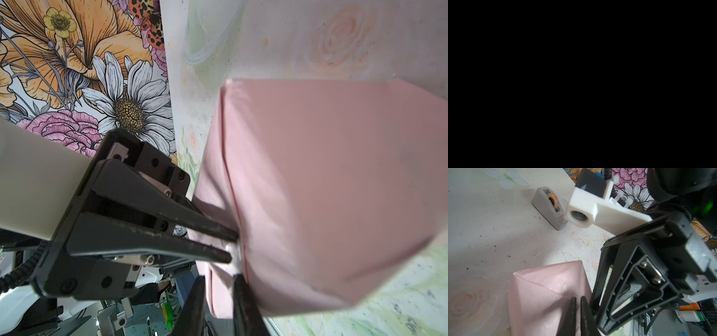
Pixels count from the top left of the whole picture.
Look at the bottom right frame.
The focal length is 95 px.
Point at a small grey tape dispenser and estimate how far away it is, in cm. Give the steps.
Location: (548, 207)
Edge pixels: (542, 215), (559, 200)
Apparent size = sqrt((559 - 542)^2 + (215 - 200)^2) = 23 px
Real size ≈ 6.5 cm
Depth = focal length * real size / apparent size = 95 * 6.5 / 23 = 26.8 cm
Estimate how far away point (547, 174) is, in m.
0.41
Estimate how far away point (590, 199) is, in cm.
9.0
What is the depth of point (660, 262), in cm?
9.1
